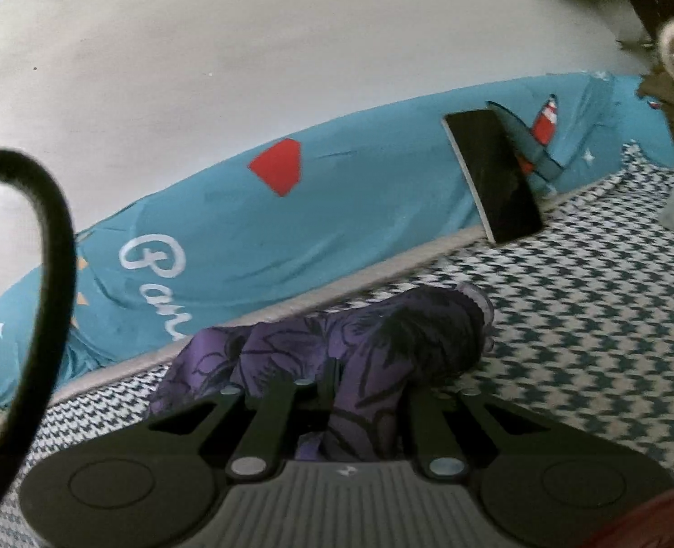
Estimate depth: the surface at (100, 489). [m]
Around 0.040 m.
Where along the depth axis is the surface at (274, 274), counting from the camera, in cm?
Around 36.9 cm.
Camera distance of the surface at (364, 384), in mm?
Around 89 mm.
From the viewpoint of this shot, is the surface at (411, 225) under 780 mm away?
Yes.
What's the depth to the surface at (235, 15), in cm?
Around 33.4 cm.
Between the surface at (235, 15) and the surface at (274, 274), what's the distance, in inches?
Around 13.8 in.
